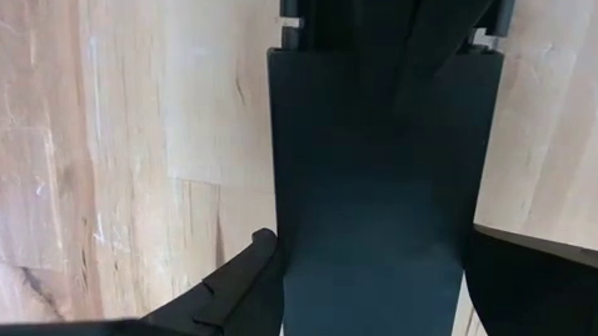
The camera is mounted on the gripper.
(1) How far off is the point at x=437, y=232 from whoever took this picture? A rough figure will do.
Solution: 10 cm.
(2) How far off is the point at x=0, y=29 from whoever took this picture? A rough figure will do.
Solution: 15 cm.
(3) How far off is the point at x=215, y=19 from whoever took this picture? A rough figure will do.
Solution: 14 cm.
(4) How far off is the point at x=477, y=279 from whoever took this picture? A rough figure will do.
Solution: 10 cm.
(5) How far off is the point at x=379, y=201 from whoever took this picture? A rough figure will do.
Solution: 10 cm.
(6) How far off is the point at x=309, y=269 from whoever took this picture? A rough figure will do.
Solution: 10 cm.
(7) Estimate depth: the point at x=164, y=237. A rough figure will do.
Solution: 17 cm.
